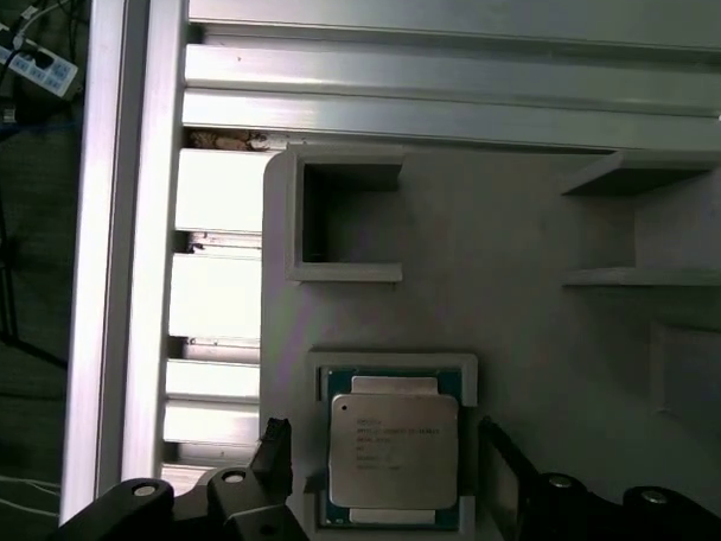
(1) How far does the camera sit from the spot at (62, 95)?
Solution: About 99.9 centimetres from the camera.
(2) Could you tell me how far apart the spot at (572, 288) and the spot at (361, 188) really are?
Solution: roughly 8.4 centimetres
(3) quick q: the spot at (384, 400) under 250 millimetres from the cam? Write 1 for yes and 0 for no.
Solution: 1
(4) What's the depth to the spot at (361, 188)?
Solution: About 16.5 centimetres.
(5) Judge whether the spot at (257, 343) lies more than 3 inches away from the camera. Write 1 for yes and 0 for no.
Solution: 1
